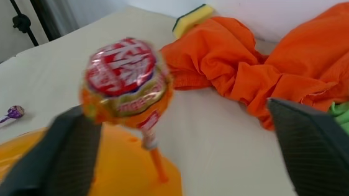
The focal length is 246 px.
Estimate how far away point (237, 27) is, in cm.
47.9
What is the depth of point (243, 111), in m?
0.410
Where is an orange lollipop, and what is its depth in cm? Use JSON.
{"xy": [127, 85], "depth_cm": 6.9}
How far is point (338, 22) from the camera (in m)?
0.401
